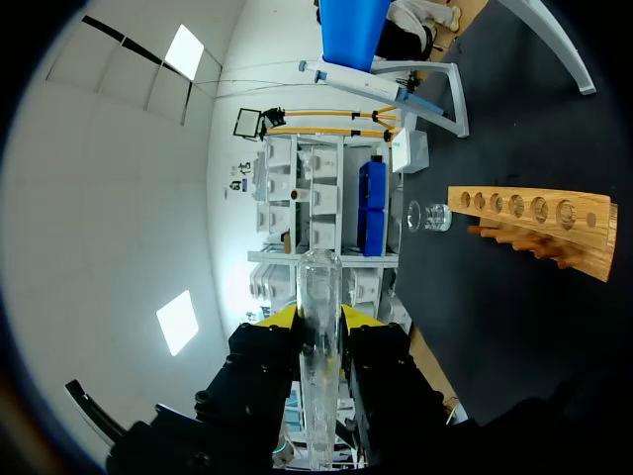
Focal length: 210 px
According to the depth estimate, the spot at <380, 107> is 2.10 meters from the camera.
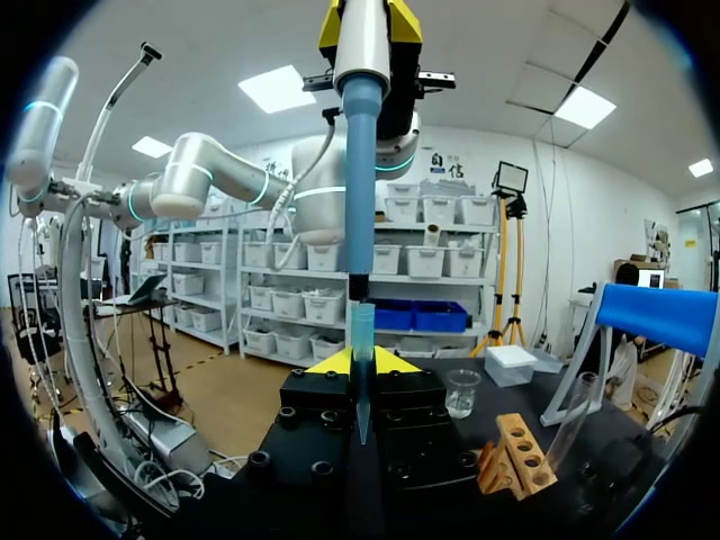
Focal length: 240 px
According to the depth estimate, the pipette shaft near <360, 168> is 0.08 meters from the camera.
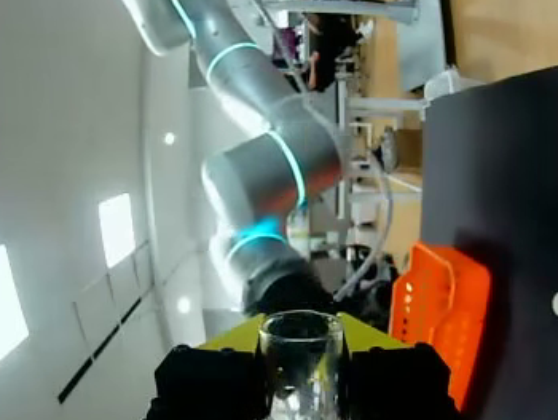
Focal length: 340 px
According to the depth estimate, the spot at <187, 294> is 4.95 meters from the camera.
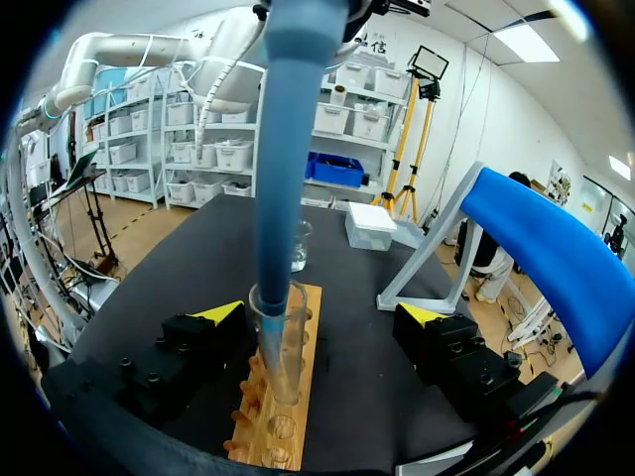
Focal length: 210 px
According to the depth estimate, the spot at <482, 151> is 1.94 meters from the camera.
